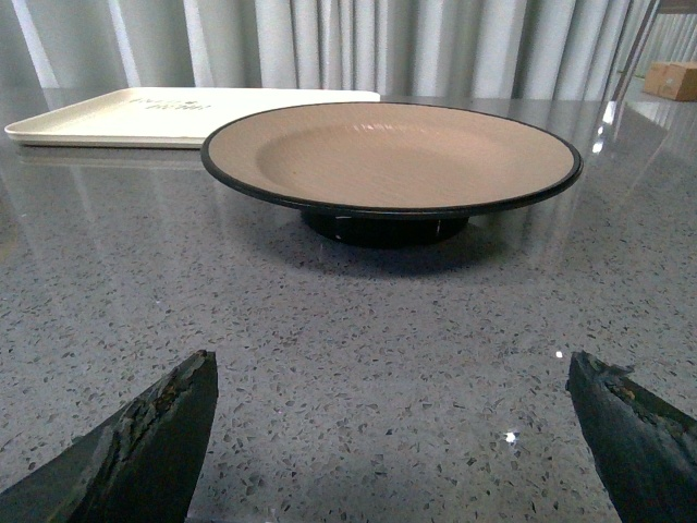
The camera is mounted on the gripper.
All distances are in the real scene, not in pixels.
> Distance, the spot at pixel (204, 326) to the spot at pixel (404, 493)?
approx. 11.1 centimetres
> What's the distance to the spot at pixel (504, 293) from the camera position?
approx. 21.3 centimetres
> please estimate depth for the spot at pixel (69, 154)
approx. 42.0 centimetres
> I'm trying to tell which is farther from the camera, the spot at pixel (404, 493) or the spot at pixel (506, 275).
the spot at pixel (506, 275)
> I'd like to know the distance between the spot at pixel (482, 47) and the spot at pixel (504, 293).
approx. 60.2 centimetres
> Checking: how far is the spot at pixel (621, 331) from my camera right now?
approx. 18.7 centimetres
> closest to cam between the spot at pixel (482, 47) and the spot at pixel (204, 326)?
the spot at pixel (204, 326)
